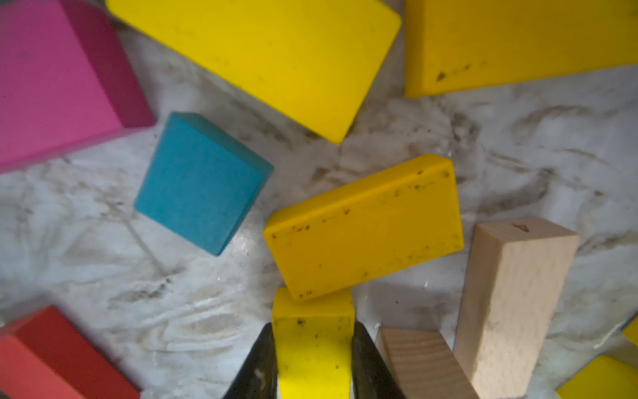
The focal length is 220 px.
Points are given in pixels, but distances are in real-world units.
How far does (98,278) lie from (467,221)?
5.78 inches

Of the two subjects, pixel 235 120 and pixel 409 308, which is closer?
pixel 235 120

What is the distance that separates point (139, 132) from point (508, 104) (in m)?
0.117

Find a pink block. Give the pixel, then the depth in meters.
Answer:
[52,79], 0.054 meters

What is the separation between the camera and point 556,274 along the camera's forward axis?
0.075 meters

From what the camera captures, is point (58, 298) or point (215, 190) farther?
point (58, 298)

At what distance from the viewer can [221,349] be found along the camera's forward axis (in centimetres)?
10.5

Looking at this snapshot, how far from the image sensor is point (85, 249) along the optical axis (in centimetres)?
8.6

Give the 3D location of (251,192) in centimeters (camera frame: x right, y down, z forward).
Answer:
(-1.8, -0.4, 6.4)

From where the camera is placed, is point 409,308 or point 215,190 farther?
point 409,308

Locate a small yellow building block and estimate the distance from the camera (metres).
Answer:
[312,345], 0.082 metres

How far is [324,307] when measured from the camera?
0.081 metres

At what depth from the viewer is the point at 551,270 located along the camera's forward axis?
0.243 ft

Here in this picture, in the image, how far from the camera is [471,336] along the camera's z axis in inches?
3.53

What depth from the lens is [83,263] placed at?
0.088m

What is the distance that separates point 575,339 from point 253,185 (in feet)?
0.523

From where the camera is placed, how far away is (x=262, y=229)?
8.4 cm

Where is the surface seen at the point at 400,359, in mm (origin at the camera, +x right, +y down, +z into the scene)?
(33, 55, 87)

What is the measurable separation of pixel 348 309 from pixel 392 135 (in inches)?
2.28
